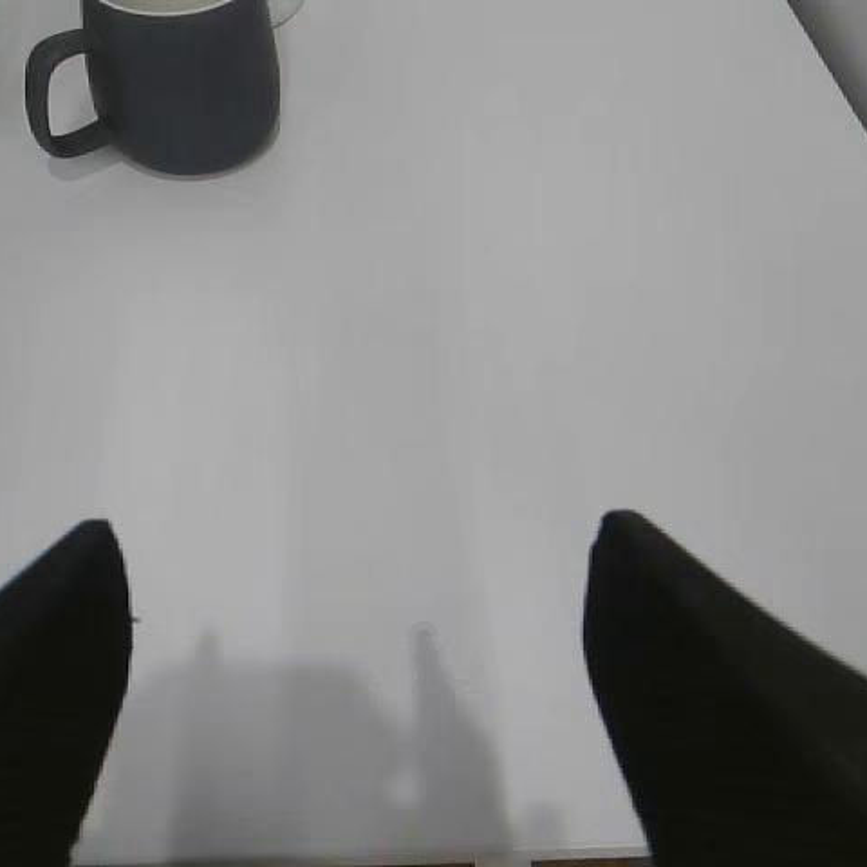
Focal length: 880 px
The three-part move needed to put the fingertips on the handle is 119mm to the left, 54mm up and 303mm forward.
